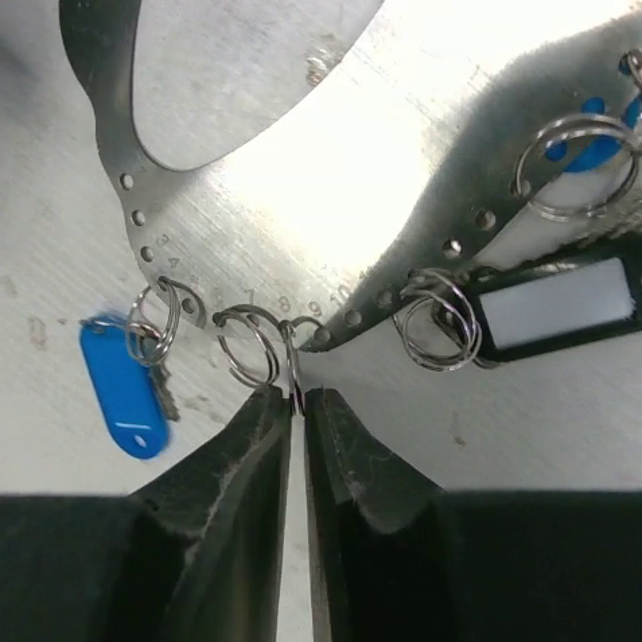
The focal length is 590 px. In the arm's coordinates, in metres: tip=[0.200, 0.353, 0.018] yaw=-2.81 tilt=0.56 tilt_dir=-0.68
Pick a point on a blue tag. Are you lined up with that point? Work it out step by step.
Blue tag: pixel (123, 384)
Where the gripper would land: (307, 375)
Gap right in the image ≈ -0.057 m
Gap up in the image ≈ -0.011 m
Image right, in the arm's axes = (cos(yaw), sin(yaw)) = (cos(-2.81), sin(-2.81)) = (-0.946, -0.326)
Image up, in the arm's axes = (-sin(yaw), cos(yaw)) = (0.326, -0.946)
Move = gap right × image right + gap up × image up = -0.057 × (-0.946, -0.326) + (-0.011) × (0.326, -0.946) = (0.050, 0.029) m
New position = tip + move = (0.200, 0.353) + (0.050, 0.029) = (0.250, 0.382) m
Distance to move = √(0.050² + 0.029²) = 0.058 m
Lined up (within 0.02 m)? 0.058 ≥ 0.02, so no
